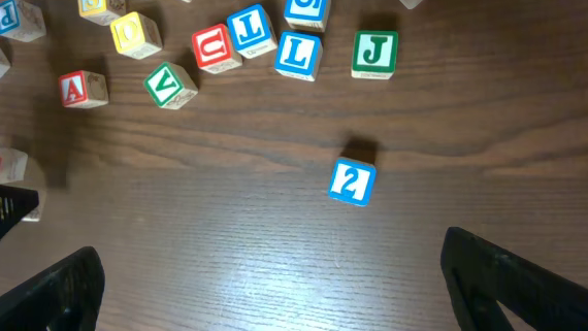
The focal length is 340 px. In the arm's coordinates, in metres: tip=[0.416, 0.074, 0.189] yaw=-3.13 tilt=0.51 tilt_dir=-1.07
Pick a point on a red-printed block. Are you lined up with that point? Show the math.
Red-printed block: pixel (217, 56)
Going straight down, the gripper lands at: (320, 189)
Offset right in the picture ≈ -0.080 m
Offset up in the picture ≈ 0.110 m
Picture right, in the arm's axes = (cos(yaw), sin(yaw)) = (cos(-3.13), sin(-3.13)) = (-1.000, -0.012)
Picture up, in the arm's axes = (-sin(yaw), cos(yaw)) = (0.012, -1.000)
Move = offset right × picture right + offset up × picture up = -0.080 × (-1.000, -0.012) + 0.110 × (0.012, -1.000) = (0.081, -0.109) m
New position = tip + move = (0.416, 0.074) + (0.081, -0.109) = (0.497, -0.035) m
Length of the move = √(0.081² + (-0.109)²) = 0.136 m
Lined up (within 0.02 m)? 0.136 ≥ 0.02, so no
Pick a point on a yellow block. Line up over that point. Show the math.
Yellow block: pixel (127, 30)
Going straight down, the gripper lands at: (320, 189)
Offset right in the picture ≈ -0.164 m
Offset up in the picture ≈ 0.139 m
Picture right, in the arm's axes = (cos(yaw), sin(yaw)) = (cos(-3.13), sin(-3.13)) = (-1.000, -0.012)
Picture up, in the arm's axes = (-sin(yaw), cos(yaw)) = (0.012, -1.000)
Move = offset right × picture right + offset up × picture up = -0.164 × (-1.000, -0.012) + 0.139 × (0.012, -1.000) = (0.166, -0.137) m
New position = tip + move = (0.416, 0.074) + (0.166, -0.137) = (0.582, -0.063) m
Length of the move = √(0.166² + (-0.137)²) = 0.215 m
Already lined up (within 0.02 m)? 0.215 ≥ 0.02, so no
